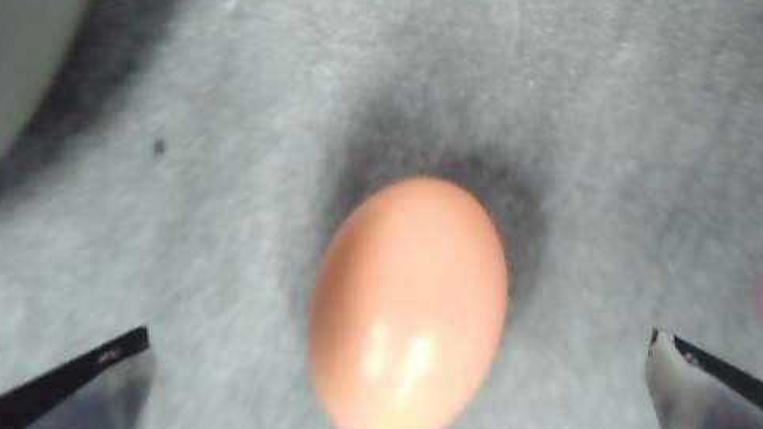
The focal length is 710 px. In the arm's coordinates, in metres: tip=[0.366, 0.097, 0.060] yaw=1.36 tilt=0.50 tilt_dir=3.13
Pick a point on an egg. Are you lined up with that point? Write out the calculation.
Egg: pixel (408, 311)
Spot straight below the gripper: (410, 341)
Gap right in the picture: about 0.000 m
Gap up in the picture: about 0.007 m
Picture right, in the arm's axes = (cos(yaw), sin(yaw)) = (cos(1.36), sin(1.36)) = (0.209, 0.978)
Picture up, in the arm's axes = (-sin(yaw), cos(yaw)) = (-0.978, 0.209)
Move = gap right * picture right + gap up * picture up = 0.000 * (0.209, 0.978) + 0.007 * (-0.978, 0.209) = (-0.007, 0.001) m
Target = tip + move = (0.366, 0.097) + (-0.007, 0.001) = (0.359, 0.098) m
Distance to move = sqrt((-0.007)^2 + 0.001^2) = 0.007 m
Lined up (within 0.02 m)? 0.007 < 0.02, so yes
